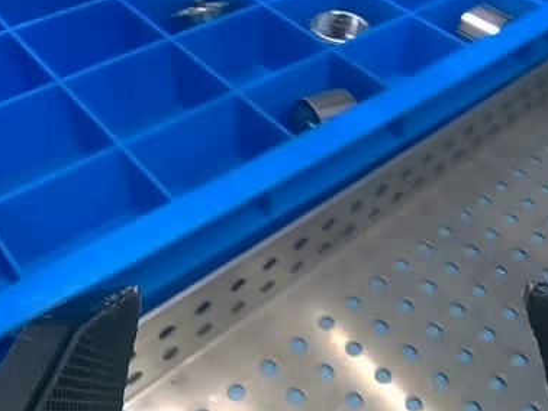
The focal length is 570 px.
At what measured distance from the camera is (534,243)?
26.2cm

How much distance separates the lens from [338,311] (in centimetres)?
23.1

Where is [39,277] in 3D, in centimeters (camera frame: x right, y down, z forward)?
(-6.7, 2.1, 16.2)

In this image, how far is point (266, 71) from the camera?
32.3 centimetres

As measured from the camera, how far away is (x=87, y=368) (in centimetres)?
7.6

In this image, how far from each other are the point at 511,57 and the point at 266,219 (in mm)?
156

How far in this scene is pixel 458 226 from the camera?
0.266 meters

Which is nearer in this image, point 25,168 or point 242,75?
point 25,168

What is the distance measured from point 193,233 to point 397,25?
188 millimetres

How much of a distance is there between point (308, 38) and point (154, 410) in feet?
0.632

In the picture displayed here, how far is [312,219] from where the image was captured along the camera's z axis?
213 millimetres

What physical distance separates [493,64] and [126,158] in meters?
0.165

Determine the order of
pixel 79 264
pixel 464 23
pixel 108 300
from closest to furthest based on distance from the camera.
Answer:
pixel 108 300, pixel 79 264, pixel 464 23

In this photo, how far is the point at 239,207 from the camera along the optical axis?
19.0 centimetres

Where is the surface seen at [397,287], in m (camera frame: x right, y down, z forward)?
(0.052, 0.035, 0.241)

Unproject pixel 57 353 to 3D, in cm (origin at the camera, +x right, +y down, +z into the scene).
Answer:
(-2.7, 1.9, 7.0)

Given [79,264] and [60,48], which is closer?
[79,264]

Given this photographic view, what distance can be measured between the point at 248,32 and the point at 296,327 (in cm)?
16.5

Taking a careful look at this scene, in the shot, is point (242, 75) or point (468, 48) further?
point (242, 75)

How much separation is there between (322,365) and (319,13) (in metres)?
0.208

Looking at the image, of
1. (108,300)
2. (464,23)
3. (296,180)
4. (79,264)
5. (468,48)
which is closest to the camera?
(108,300)

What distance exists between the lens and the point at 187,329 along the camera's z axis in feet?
0.647

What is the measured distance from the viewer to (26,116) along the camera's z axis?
248 mm
